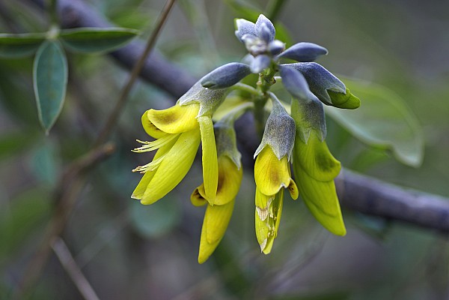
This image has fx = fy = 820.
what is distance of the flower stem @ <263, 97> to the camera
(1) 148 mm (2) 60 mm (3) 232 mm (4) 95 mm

1

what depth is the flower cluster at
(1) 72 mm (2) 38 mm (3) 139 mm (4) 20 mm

3

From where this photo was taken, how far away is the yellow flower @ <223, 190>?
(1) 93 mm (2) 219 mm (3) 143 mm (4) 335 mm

3

